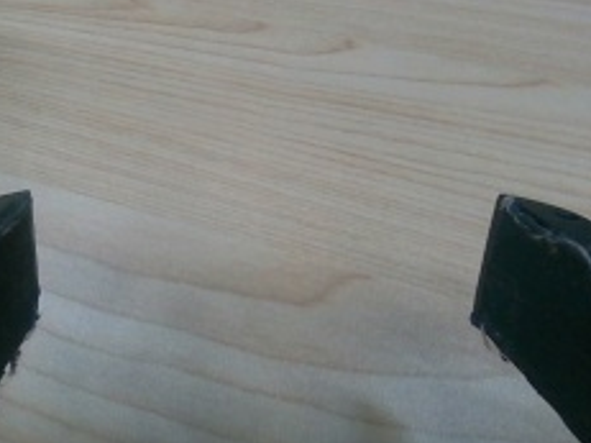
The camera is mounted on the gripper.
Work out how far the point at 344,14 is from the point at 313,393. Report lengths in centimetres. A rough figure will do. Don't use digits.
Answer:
fifteen centimetres
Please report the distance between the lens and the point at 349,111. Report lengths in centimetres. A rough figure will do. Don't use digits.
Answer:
eighteen centimetres
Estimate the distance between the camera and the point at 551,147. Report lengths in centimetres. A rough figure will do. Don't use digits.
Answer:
eighteen centimetres
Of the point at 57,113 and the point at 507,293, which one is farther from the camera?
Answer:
the point at 57,113
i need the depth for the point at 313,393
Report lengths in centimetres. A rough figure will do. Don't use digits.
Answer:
thirteen centimetres
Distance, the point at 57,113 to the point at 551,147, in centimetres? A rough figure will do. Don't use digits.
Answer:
fifteen centimetres
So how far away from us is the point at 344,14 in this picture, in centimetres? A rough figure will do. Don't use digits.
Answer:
twenty-two centimetres
